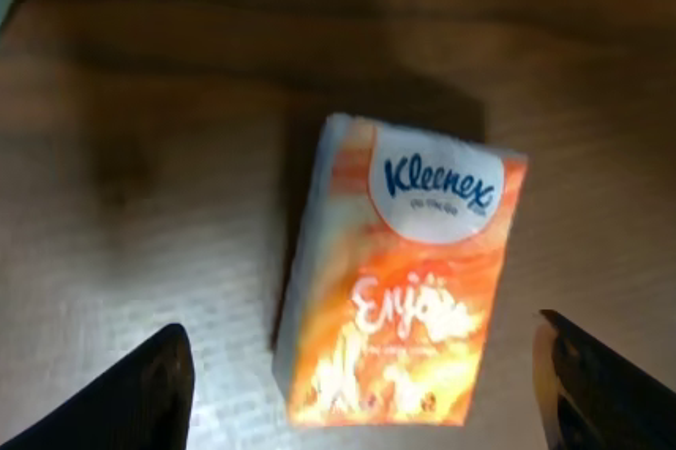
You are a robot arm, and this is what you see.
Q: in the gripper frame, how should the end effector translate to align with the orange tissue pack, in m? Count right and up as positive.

[+0.011, +0.003]

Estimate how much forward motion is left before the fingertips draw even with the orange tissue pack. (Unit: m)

0.024

